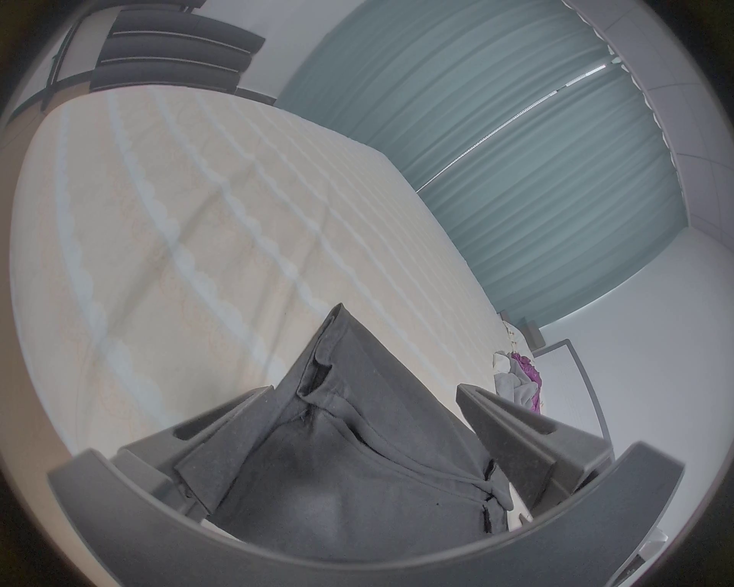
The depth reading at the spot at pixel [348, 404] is 5 inches.
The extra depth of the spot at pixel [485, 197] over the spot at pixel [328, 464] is 45 inches.
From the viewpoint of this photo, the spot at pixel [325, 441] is 5 inches away.
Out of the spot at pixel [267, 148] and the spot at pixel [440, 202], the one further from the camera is the spot at pixel [440, 202].
